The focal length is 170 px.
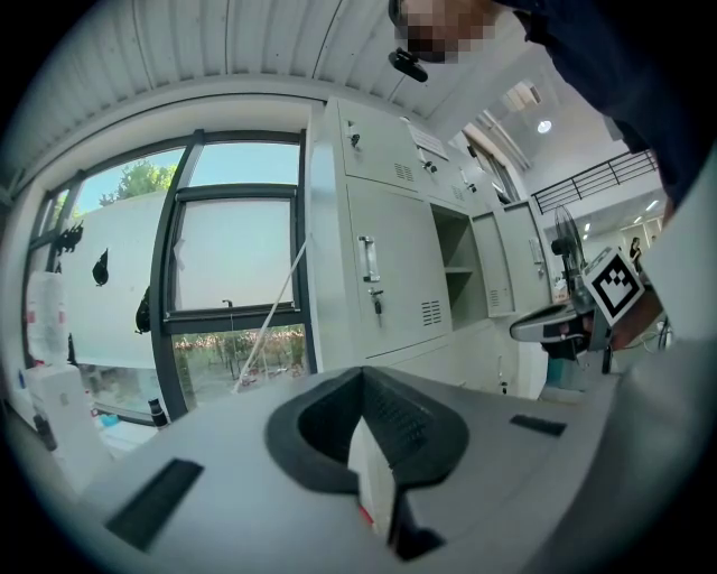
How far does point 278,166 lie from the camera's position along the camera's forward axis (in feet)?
3.42

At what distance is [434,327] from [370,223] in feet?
1.03

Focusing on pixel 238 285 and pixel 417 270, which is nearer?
pixel 417 270

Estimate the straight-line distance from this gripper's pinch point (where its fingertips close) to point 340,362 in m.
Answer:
0.33

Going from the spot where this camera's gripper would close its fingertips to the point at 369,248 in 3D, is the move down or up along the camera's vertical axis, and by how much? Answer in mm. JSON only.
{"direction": "up", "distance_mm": 138}

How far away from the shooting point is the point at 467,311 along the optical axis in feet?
2.14

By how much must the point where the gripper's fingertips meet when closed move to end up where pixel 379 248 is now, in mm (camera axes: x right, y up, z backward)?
(41, 141, -280)

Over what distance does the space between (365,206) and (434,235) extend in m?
0.23

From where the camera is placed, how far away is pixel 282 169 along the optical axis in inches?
41.41

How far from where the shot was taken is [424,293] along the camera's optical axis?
424 mm

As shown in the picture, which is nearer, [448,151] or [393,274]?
[393,274]

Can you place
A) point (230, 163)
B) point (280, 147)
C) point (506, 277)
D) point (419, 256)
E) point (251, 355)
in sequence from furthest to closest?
point (280, 147), point (230, 163), point (251, 355), point (506, 277), point (419, 256)

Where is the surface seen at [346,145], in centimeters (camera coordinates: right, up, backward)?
(-3.3, 40.4, -40.6)

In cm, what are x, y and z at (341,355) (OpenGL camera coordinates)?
(-4.1, -17.0, -39.0)

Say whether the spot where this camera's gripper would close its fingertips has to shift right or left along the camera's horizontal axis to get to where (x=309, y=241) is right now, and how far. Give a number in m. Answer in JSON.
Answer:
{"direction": "left", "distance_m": 0.237}

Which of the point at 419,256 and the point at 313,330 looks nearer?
the point at 419,256

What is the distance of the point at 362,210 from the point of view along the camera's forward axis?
38.9 cm

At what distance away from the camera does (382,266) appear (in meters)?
0.39

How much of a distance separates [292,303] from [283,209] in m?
0.62

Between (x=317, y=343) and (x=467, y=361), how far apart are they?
67.9 centimetres

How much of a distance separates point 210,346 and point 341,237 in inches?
40.27

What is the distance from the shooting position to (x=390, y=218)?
1.373ft

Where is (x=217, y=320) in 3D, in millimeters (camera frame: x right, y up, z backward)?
(-768, -190, -765)

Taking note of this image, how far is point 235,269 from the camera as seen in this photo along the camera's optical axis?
85.9 centimetres

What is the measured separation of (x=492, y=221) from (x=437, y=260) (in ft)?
1.15

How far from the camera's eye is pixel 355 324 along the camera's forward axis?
1.117 feet

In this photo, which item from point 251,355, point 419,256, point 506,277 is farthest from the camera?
point 251,355
